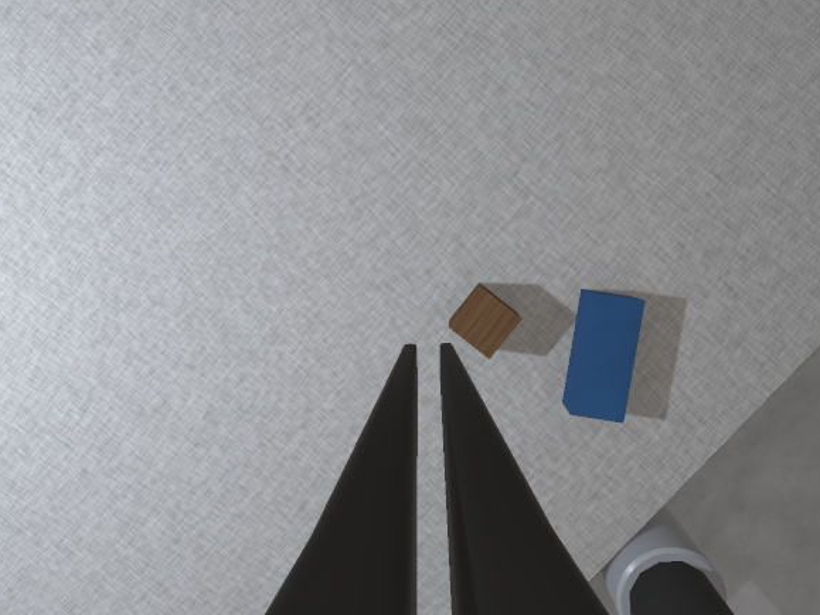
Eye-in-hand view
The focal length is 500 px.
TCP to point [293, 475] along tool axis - 0.240 m
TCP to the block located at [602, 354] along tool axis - 0.242 m
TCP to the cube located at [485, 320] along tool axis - 0.251 m
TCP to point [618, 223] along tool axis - 0.311 m
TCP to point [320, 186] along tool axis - 0.341 m
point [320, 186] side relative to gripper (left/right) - left
